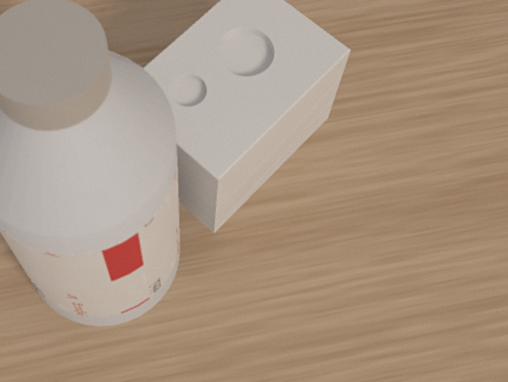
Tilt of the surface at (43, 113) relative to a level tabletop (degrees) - 90°
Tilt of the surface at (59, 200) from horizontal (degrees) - 59°
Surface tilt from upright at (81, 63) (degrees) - 90°
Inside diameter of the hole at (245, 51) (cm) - 2.2 cm
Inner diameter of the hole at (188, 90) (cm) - 1.4 cm
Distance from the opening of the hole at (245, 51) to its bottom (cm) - 0.4 cm
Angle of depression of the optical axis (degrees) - 67°
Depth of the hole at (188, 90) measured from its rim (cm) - 0.3 cm
